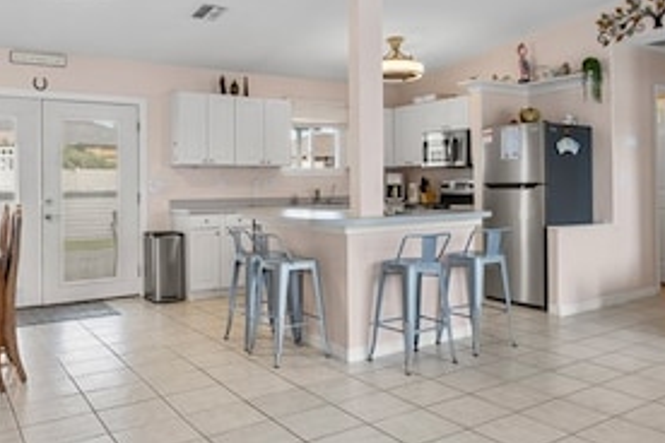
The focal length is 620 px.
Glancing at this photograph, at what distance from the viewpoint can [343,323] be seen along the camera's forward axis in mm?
4153

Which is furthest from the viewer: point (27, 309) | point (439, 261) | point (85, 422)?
point (27, 309)

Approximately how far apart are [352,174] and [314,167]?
353 centimetres

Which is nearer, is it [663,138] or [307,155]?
[663,138]

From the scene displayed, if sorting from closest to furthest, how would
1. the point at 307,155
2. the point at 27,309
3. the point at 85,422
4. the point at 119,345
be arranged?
the point at 85,422, the point at 119,345, the point at 27,309, the point at 307,155

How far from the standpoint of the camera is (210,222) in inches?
260

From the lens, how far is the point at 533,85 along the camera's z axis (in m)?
6.07

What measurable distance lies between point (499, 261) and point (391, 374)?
1099 millimetres

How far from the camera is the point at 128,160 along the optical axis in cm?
655

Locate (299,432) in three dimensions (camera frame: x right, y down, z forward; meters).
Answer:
(-0.13, 0.98, 3.04)

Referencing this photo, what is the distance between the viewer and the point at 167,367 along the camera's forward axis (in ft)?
13.6

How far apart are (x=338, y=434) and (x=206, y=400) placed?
0.88 meters

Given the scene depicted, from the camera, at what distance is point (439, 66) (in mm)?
7489

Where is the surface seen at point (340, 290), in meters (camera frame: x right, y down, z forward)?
(0.08, 0.44, 4.18)

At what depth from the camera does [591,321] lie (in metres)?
5.03

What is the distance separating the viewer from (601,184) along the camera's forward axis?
569 centimetres

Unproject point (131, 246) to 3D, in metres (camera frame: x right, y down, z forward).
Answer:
(-2.04, 0.23, 6.63)

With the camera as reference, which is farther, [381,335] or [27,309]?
[27,309]

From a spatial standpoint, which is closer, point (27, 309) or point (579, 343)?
point (579, 343)

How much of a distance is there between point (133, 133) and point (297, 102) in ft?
6.37

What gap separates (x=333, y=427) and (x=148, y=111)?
14.9ft

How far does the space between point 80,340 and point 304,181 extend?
3.46 m

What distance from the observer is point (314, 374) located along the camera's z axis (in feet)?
12.8
